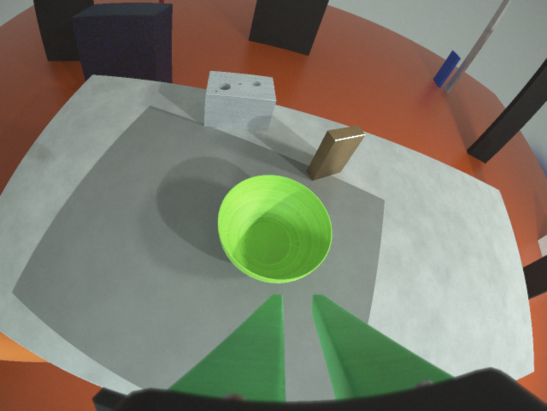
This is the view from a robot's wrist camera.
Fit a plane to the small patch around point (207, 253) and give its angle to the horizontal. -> 0°
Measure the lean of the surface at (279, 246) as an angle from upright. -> 90°
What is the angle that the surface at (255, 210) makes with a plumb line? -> 50°
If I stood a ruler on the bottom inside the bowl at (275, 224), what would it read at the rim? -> 6.4 cm
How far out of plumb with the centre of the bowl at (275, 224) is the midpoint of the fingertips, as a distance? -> 13.3 cm
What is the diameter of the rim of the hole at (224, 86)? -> 2.4 cm
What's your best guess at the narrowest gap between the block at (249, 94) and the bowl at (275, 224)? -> 16.3 cm
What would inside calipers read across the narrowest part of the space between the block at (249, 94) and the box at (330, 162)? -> 11.7 cm
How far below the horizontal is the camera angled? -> 57°
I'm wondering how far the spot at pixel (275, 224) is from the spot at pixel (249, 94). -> 23.6 cm
